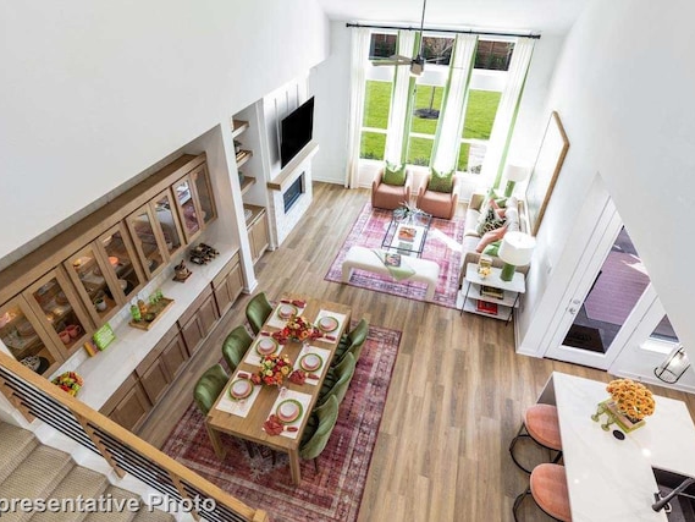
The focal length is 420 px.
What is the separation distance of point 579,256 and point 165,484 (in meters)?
4.22

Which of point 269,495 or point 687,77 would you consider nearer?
point 687,77

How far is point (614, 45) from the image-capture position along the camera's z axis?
12.8ft

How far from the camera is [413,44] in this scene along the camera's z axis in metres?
7.20

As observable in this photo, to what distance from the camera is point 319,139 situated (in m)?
8.62

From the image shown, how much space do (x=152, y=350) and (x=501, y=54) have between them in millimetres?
7394

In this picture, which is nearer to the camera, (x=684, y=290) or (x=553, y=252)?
(x=684, y=290)

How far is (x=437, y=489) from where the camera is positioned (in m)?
3.93

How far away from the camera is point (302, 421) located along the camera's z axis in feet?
12.1

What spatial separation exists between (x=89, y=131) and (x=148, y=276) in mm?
1626

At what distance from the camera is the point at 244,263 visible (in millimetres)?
5673

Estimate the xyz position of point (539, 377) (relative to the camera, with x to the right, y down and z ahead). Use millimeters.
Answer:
(2301, 1395, 5057)

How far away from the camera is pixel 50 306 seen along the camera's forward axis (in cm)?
317

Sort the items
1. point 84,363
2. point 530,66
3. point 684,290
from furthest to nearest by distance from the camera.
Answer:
point 530,66, point 84,363, point 684,290

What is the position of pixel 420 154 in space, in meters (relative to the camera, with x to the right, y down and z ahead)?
(1.84, -2.67, 10.52)

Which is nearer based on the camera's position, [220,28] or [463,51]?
[220,28]

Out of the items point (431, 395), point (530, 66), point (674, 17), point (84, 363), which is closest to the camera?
point (674, 17)

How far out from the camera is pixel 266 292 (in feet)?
19.9

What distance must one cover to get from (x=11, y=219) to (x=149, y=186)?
1.54 metres

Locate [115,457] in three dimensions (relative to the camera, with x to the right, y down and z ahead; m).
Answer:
(-1.49, 1.26, 2.63)

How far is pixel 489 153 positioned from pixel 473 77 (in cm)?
137

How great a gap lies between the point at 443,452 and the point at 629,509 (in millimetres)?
1577

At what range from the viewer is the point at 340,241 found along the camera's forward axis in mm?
7237
